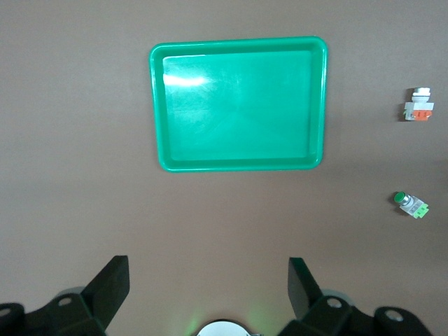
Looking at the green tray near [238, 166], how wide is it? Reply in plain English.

The green tray near [238, 166] measures 339 mm across.

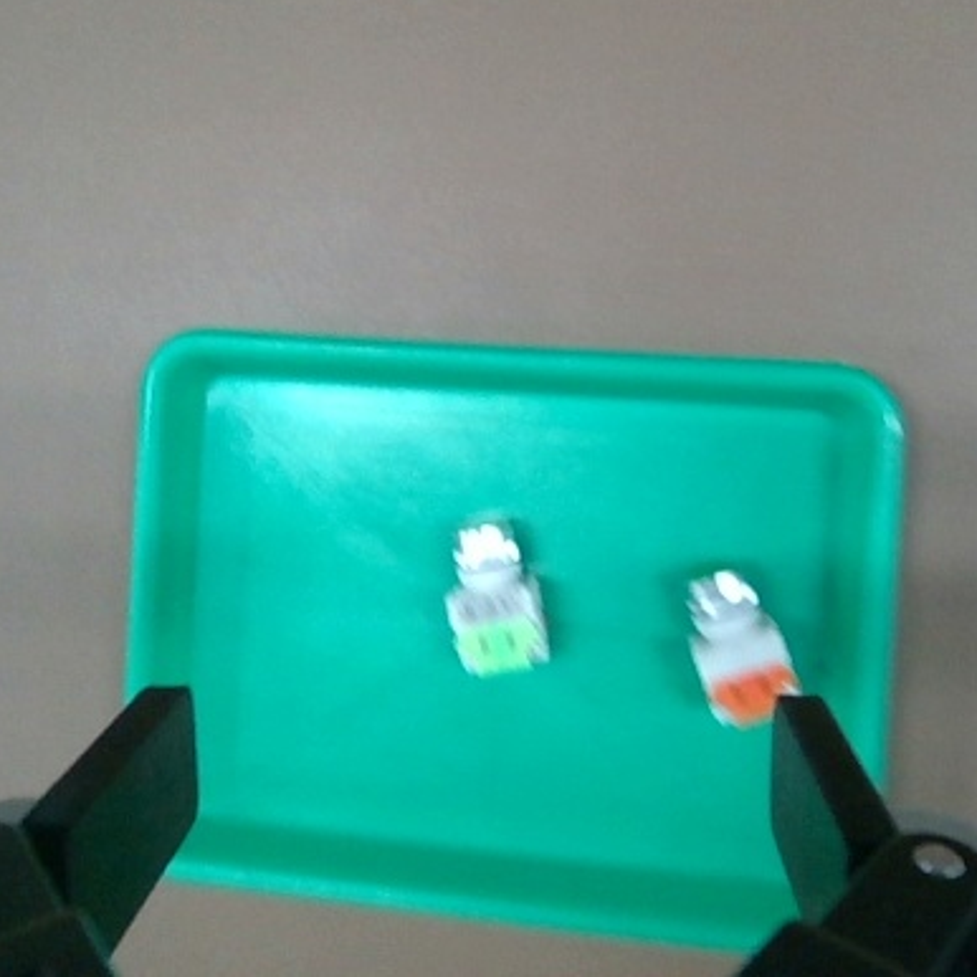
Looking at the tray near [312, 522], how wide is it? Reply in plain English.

The tray near [312, 522] measures 337 mm across.

